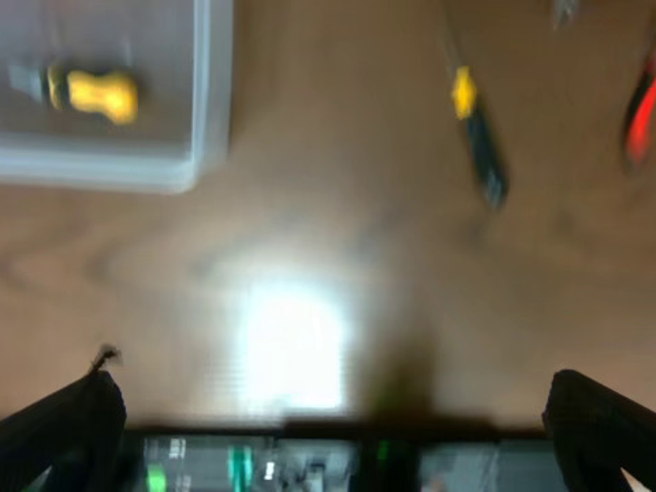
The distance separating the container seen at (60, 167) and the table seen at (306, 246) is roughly 224 millimeters.
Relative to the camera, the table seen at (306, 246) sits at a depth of 379 millimeters.
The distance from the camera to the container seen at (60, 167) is 383 millimeters.
